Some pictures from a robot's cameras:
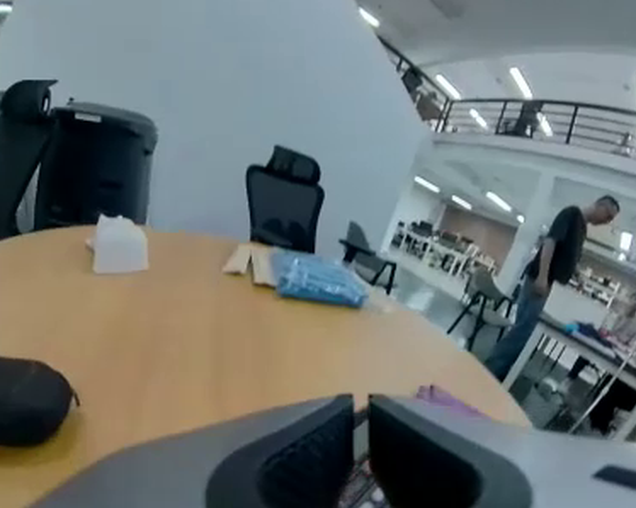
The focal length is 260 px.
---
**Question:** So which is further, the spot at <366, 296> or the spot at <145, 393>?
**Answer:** the spot at <366, 296>

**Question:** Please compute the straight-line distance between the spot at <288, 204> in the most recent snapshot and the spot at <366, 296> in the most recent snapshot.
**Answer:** 102.5 centimetres

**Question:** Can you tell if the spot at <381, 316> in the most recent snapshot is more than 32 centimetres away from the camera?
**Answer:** yes

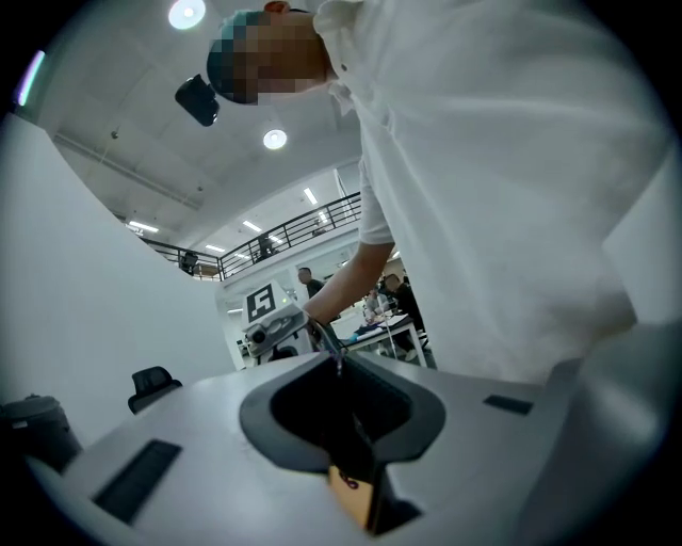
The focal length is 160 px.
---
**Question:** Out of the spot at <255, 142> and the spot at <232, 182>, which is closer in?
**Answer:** the spot at <255, 142>

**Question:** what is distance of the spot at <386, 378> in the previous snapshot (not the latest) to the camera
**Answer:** 34.1 centimetres

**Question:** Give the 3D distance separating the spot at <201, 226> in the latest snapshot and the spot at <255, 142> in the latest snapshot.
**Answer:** 340.9 centimetres

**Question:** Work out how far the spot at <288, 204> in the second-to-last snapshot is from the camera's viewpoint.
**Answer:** 147.6 centimetres

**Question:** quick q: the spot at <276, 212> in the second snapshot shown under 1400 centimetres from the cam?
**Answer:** yes

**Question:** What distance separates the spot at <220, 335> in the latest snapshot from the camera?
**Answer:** 217.6 centimetres

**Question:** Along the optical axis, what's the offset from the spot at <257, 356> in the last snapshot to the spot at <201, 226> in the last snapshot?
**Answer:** 437.0 centimetres

